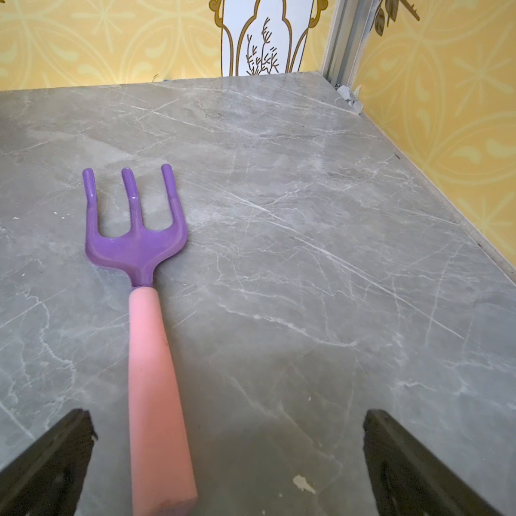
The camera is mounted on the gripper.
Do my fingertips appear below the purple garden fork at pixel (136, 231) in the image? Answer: Yes.
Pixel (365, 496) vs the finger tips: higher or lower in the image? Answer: Pixel (365, 496) is lower in the image.
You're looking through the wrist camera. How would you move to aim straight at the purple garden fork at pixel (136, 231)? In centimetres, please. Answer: Getting the TCP in line with the purple garden fork at pixel (136, 231) takes 6.6 cm left and 0.8 cm up.
